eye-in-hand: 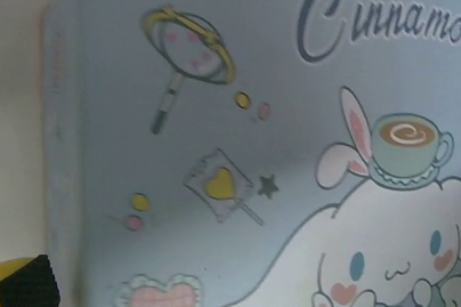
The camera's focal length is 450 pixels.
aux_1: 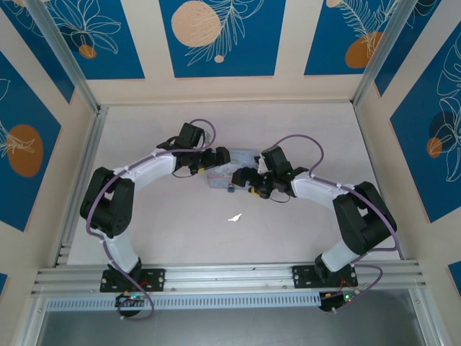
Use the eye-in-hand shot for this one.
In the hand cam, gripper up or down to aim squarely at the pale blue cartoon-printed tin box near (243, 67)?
up
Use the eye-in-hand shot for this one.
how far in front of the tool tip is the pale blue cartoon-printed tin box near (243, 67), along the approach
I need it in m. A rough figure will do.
0.03
